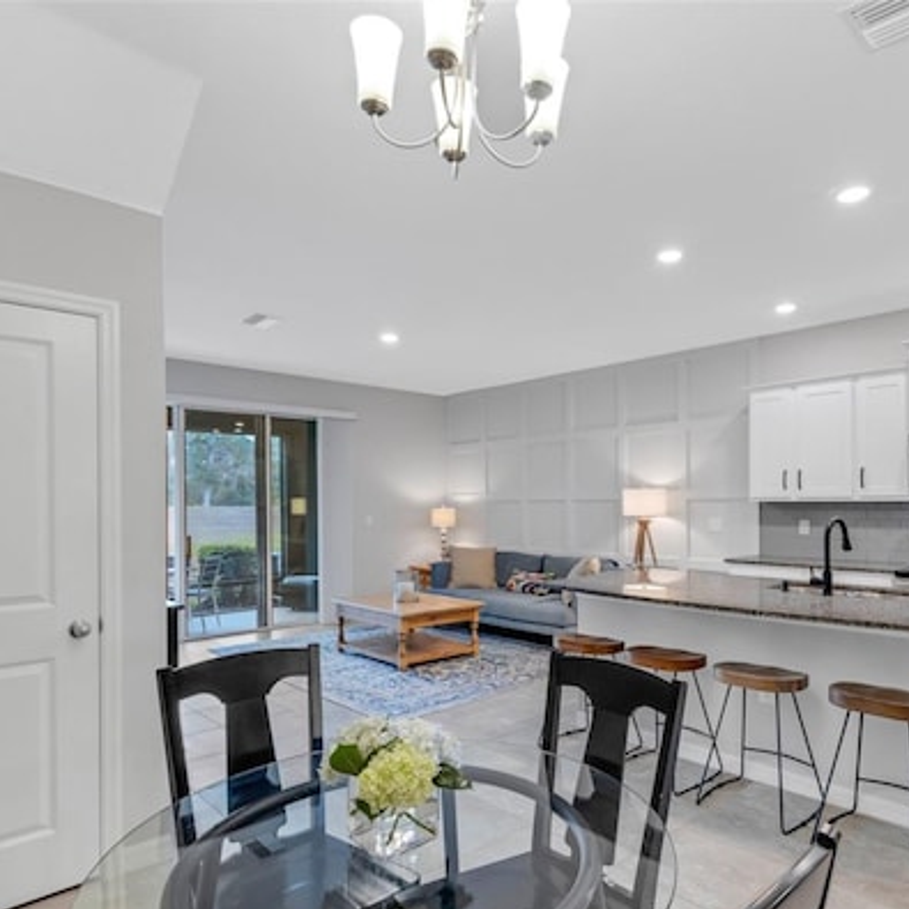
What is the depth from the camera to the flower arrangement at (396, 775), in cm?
146.8
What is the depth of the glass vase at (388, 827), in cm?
156.2
